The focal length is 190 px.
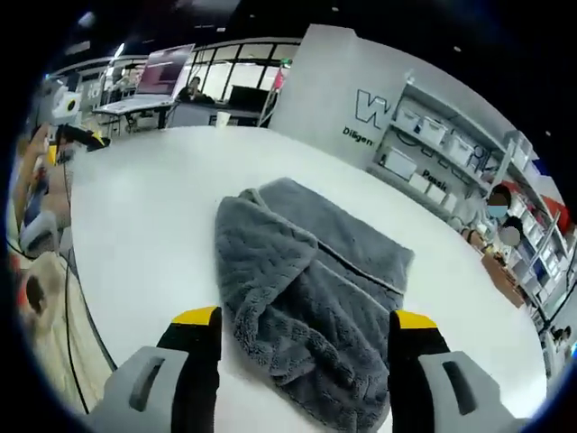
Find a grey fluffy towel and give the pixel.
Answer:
(306,280)

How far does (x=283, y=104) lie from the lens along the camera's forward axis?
2414mm

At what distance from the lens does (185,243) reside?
216 mm

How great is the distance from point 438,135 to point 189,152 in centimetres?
217.2

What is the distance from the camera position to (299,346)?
5.25 inches

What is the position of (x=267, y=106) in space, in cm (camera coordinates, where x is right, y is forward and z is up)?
(-45.5, 242.1, 174.0)

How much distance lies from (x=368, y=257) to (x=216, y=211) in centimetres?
26.1

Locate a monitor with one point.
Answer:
(167, 72)

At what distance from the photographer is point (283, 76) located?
7.271 ft

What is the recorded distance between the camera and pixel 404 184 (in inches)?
77.23

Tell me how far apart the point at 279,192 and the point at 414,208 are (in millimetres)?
721

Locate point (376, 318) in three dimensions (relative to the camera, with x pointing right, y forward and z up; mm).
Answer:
(97, 202, -117)

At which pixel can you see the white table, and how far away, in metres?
[144,225], 0.206 metres

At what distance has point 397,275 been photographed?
11.04 inches

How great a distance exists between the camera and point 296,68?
2123mm

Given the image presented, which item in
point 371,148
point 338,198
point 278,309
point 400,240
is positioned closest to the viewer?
point 278,309

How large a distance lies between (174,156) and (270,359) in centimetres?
52.1

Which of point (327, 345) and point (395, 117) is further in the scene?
point (395, 117)

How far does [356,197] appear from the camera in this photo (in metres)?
0.585

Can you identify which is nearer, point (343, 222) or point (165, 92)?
point (343, 222)
